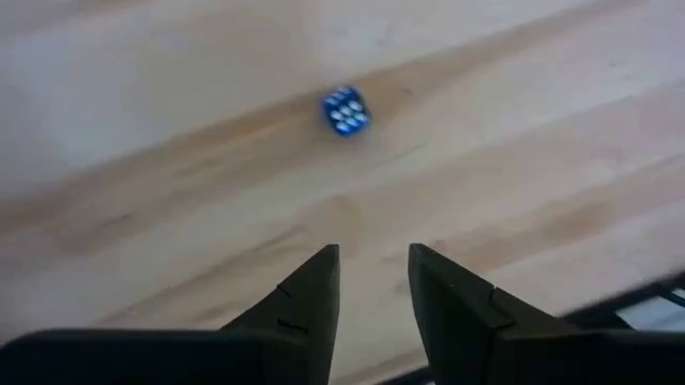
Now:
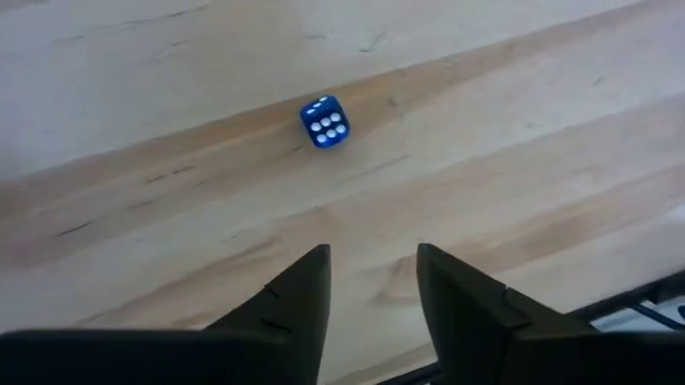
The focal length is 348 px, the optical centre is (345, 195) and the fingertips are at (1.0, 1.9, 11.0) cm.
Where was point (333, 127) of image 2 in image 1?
[354, 117]
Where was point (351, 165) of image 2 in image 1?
[372, 153]
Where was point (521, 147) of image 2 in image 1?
[535, 132]
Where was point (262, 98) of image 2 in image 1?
[286, 91]
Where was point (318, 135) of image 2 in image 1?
[339, 124]
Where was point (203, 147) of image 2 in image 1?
[232, 139]
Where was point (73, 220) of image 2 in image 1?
[110, 214]
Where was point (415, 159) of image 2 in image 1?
[433, 147]
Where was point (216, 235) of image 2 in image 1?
[243, 226]
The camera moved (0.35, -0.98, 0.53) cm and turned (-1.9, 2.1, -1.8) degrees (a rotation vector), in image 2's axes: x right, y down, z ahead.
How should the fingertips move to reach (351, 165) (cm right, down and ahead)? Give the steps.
Same point in image 1: (372, 153)
Lens distortion: small
Corrected for the turn = (372, 153) rotated by (1.9, -2.1, 1.8) degrees = (361, 142)
Shift in y = 142 - 165 = -23 px
Pixels from centre = 142 - 195 = -53 px
Depth = (focal length · move down - pixels from centre · move ahead) / shift = (348 · (-0.98) - (-53) · 0.53) / (-23) = (-341.04 - (-28.09)) / (-23) = -312.95 / (-23) = 13.6 cm
Right of the camera = (x - centre x) · depth / focal length = (351 - 345) · 13.6 / 348 = 0.2 cm
Down from the camera = (y - centre y) · depth / focal length = (165 - 195) · 13.6 / 348 = -1.2 cm
Offset = (right, down, depth) - fingertips = (0.2, -1.2, 13.6) - (1.0, 1.9, 11.0) = (-0.8, -3.1, 2.6) cm
Would closing now pinch that exact spot? no
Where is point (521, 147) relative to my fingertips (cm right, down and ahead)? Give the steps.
Same point in image 1: (535, 132)
Lens distortion: small
Corrected for the turn = (535, 132) rotated by (1.9, -2.1, 1.8) degrees = (522, 127)
Shift in y = 127 - 147 = -20 px
Pixels from centre = 127 - 195 = -68 px
Depth = (focal length · move down - pixels from centre · move ahead) / shift = (348 · (-0.98) - (-68) · 0.53) / (-20) = (-341.04 - (-36.04)) / (-20) = -305 / (-20) = 15.2 cm
Right of the camera = (x - centre x) · depth / focal length = (521 - 345) · 15.2 / 348 = 7.7 cm
Down from the camera = (y - centre y) · depth / focal length = (147 - 195) · 15.2 / 348 = -2.1 cm
Offset = (right, down, depth) - fingertips = (7.7, -2.1, 15.2) - (1.0, 1.9, 11.0) = (6.7, -4.0, 4.2) cm
Would closing now pinch that exact spot? no
